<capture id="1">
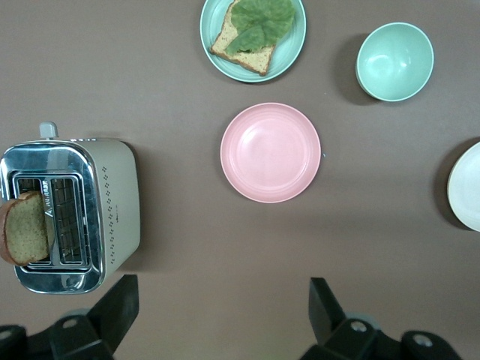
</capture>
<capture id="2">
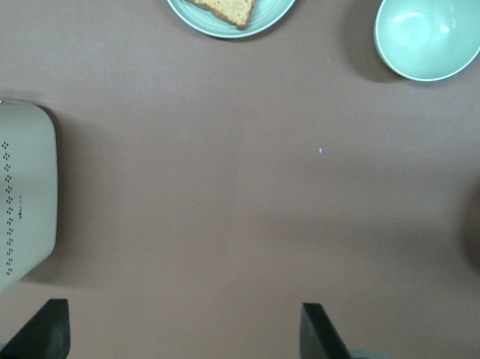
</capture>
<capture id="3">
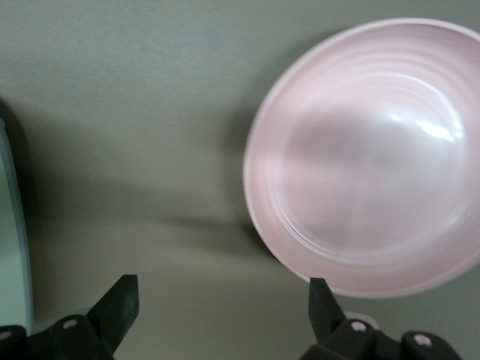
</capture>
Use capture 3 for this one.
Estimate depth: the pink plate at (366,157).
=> 22.4 centimeters
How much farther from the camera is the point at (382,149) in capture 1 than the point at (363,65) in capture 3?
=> 38.5 centimeters
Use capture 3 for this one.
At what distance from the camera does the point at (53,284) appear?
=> 26.6 centimeters
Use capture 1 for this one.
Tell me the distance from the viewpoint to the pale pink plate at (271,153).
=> 60.0 centimeters
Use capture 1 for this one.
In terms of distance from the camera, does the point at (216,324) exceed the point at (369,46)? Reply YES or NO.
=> YES
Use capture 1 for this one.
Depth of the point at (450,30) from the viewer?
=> 55.2 centimeters
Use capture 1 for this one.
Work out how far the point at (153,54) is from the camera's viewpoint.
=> 57.6 centimeters
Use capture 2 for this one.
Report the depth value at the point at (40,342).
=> 12.1 centimeters
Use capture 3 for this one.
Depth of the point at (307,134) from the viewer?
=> 22.0 centimeters
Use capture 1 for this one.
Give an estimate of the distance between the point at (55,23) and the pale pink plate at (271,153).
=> 50.3 centimeters
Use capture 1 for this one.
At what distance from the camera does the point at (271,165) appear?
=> 60.4 centimeters
